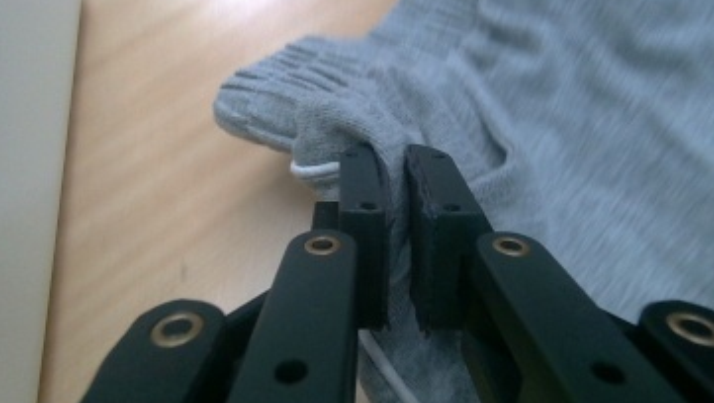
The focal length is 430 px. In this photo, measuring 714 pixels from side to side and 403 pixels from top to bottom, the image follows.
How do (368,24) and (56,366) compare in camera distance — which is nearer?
(56,366)

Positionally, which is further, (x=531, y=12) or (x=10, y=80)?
(x=531, y=12)

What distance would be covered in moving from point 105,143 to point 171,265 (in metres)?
0.072

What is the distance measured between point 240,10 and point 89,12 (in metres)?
0.088

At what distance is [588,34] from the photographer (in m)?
0.184

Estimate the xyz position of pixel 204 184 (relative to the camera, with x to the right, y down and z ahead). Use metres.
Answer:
(-0.065, -0.007, 0.183)

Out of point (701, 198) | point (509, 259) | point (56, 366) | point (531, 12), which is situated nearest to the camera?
point (509, 259)

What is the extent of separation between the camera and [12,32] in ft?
0.563

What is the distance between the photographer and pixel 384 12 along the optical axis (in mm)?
205

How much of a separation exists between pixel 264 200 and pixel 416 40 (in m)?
0.102

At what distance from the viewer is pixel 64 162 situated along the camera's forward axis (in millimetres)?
197

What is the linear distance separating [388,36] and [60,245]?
0.170 m

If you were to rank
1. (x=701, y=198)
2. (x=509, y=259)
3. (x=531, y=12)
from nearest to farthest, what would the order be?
(x=509, y=259) < (x=701, y=198) < (x=531, y=12)

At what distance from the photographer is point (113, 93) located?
0.209m

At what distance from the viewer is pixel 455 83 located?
0.595 ft

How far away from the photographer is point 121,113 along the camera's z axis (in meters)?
0.203

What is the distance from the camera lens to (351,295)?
0.216ft

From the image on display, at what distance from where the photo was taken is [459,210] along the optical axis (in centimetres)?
8.8

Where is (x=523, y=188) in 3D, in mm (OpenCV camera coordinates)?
(59, -5, 150)

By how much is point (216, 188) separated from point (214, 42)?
0.081 meters

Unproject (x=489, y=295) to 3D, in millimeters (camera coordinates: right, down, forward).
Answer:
(22, 16, 71)

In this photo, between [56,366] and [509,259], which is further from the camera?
[56,366]

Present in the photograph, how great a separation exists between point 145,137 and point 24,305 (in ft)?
0.266
